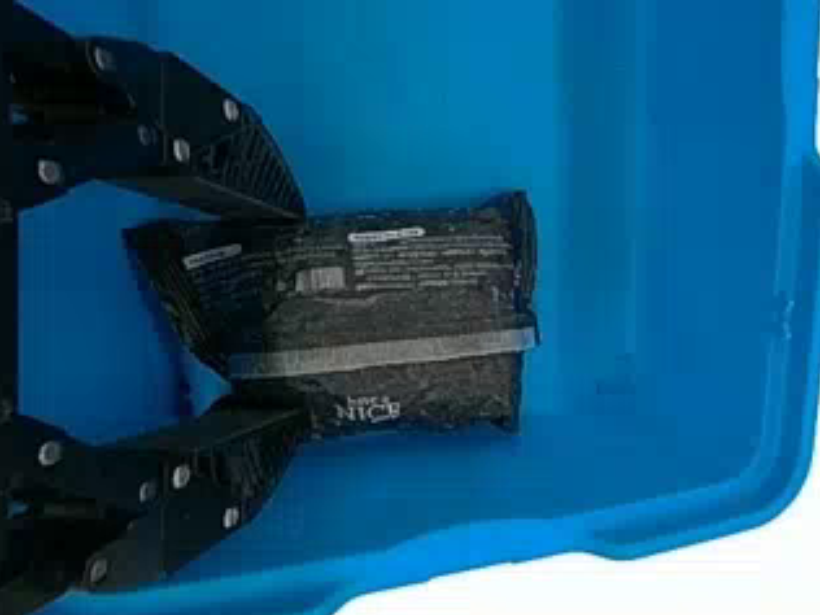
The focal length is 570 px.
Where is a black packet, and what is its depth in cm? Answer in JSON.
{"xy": [359, 317], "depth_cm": 17.9}
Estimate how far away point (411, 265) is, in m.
0.184
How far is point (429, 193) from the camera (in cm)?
21.1
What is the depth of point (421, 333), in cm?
18.2
